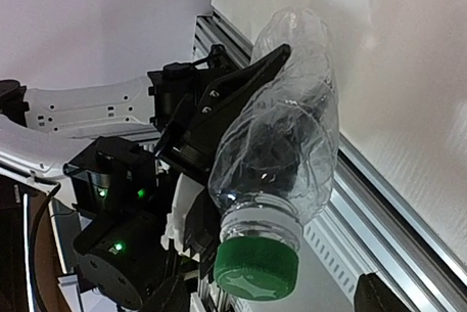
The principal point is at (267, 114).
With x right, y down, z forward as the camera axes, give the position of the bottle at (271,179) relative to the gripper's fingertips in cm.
0.0, -2.6, 4.9

